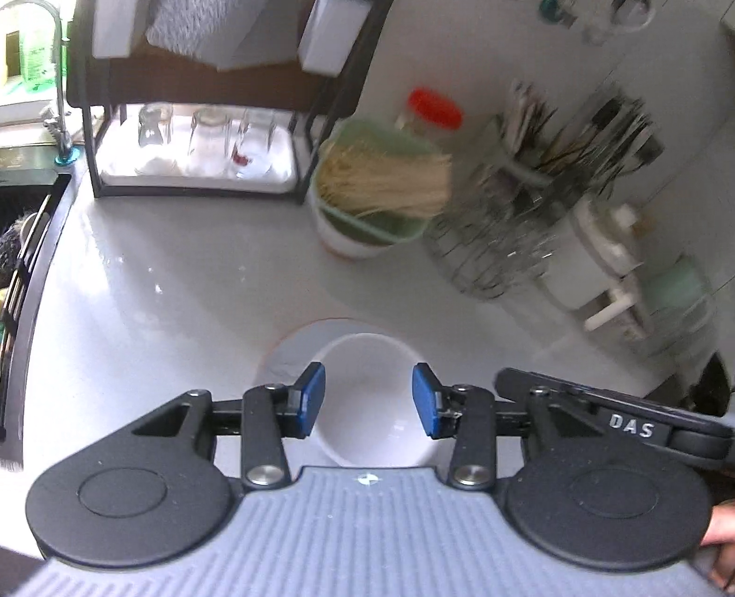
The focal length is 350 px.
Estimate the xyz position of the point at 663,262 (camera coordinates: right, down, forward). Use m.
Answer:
(1.034, -0.116, 0.898)

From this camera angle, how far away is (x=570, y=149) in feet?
2.008

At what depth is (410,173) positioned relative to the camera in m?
0.368

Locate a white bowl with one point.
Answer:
(365, 397)

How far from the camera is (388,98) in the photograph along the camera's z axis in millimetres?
501

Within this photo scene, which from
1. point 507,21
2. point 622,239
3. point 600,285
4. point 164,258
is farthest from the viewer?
point 600,285

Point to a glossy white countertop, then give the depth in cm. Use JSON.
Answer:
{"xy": [173, 295], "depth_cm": 33.0}

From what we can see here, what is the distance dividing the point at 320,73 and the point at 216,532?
401 millimetres

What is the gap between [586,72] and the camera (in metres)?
0.482

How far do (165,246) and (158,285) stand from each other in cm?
5.3

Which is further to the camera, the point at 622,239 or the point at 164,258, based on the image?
the point at 622,239

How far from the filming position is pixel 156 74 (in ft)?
0.906

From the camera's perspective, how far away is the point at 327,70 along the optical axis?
0.316m

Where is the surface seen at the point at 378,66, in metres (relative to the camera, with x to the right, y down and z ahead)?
(0.015, -0.350, 0.448)

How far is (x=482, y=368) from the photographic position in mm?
452

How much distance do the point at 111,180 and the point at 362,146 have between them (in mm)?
323

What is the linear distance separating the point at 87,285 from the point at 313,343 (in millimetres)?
257

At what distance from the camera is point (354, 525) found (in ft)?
0.159

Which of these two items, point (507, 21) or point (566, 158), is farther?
point (566, 158)
